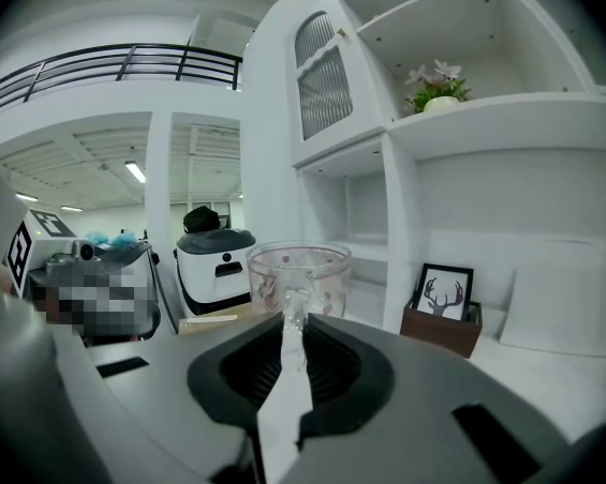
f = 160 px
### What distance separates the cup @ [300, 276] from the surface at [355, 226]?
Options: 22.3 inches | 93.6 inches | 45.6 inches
22.3 inches

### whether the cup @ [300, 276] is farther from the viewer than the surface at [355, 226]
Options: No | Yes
No

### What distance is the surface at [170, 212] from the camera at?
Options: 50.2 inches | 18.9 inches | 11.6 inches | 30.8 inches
50.2 inches

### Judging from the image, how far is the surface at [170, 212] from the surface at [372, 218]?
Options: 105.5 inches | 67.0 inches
67.0 inches

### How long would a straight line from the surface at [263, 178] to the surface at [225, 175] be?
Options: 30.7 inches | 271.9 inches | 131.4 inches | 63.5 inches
131.4 inches

